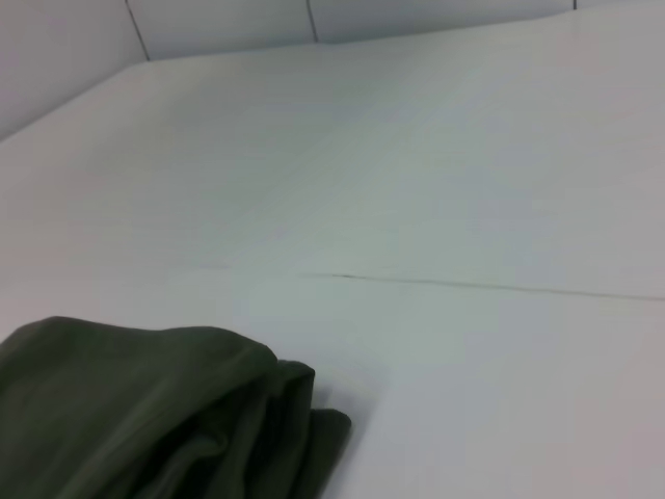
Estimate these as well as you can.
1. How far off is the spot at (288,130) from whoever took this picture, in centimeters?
70.8cm
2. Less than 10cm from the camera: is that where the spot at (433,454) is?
no
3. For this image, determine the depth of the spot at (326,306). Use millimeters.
409mm
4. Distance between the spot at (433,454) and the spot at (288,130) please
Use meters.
0.484m
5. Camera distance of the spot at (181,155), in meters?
0.720m
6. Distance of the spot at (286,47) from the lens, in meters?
1.025m
